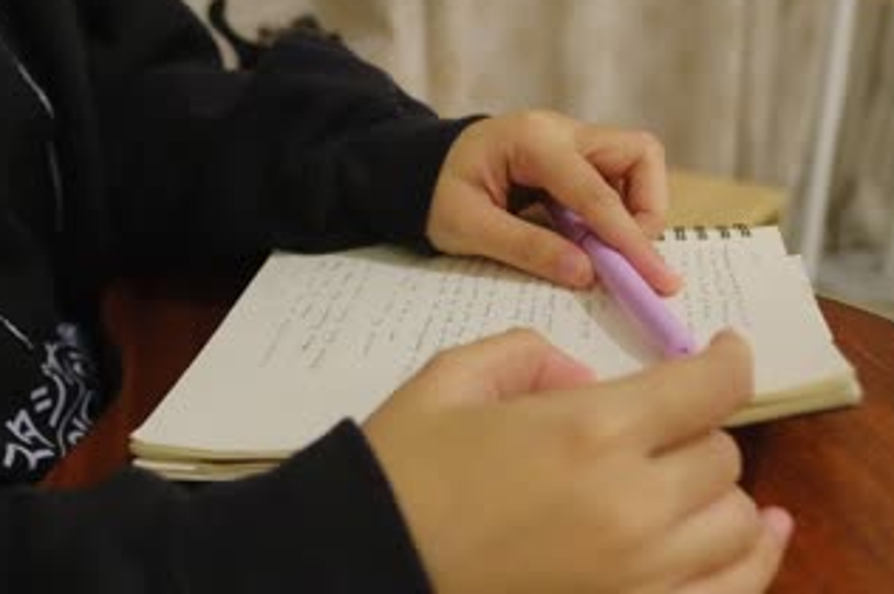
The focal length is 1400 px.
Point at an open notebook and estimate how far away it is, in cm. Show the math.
Location: (456, 301)
Opposite edges: (134, 437), (813, 301)
Span in the image = √((813 - 134)² + (437 - 301)²) = 692 px
Actual span ≈ 27.4 cm
Distance = focal length × actual span / span in the image = 1400 × 27.4 / 692 = 55.4 cm
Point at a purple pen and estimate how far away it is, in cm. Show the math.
Location: (626, 284)
Opposite edges: (550, 205), (688, 352)
Span in the image = √((688 - 550)² + (352 - 205)²) = 202 px
Actual span ≈ 7.9 cm
Distance = focal length × actual span / span in the image = 1400 × 7.9 / 202 = 54.8 cm
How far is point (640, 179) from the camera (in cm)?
62.8
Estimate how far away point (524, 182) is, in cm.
63.5
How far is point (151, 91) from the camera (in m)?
0.701
